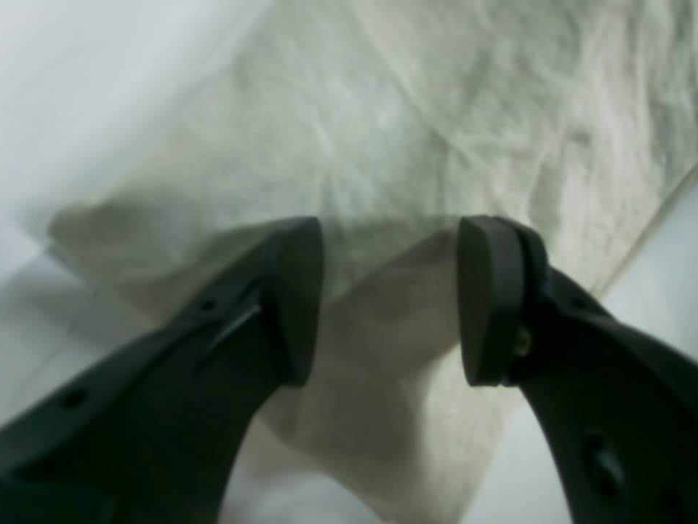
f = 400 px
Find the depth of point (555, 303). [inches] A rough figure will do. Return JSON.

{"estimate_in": 3}

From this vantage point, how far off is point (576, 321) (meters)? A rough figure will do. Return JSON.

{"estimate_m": 0.07}

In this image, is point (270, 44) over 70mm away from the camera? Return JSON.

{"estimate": true}

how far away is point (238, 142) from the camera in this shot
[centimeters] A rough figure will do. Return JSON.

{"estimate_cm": 13}

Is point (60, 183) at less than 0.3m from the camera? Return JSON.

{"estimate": true}

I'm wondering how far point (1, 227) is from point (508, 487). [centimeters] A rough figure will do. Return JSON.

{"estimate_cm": 20}

